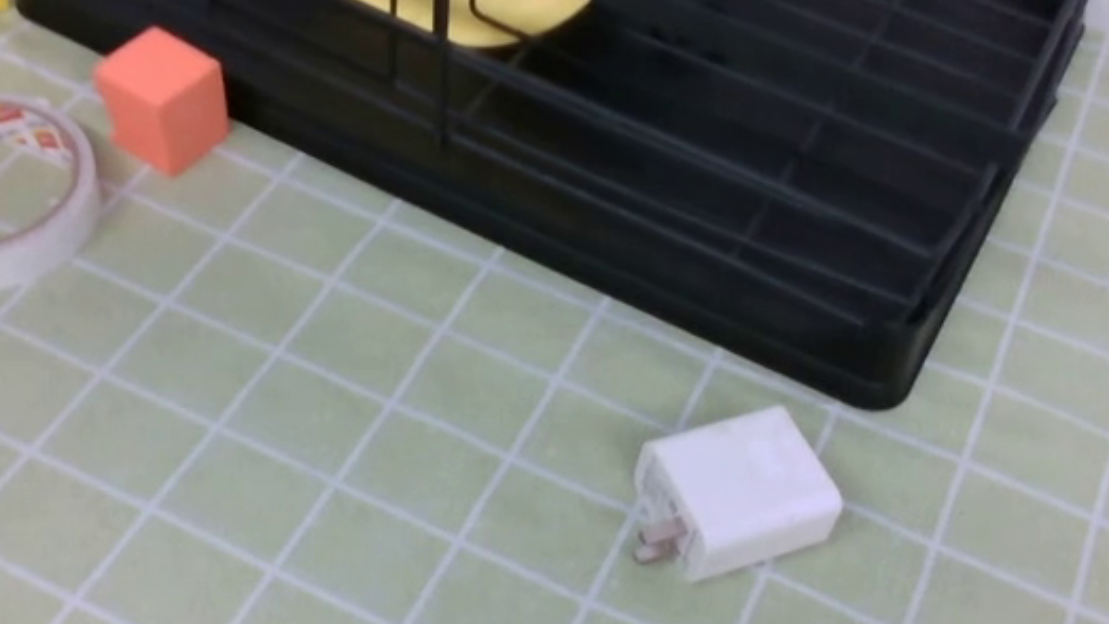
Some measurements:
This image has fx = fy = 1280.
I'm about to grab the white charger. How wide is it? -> 68 millimetres
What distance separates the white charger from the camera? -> 438 millimetres
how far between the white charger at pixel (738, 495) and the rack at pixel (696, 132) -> 191 millimetres
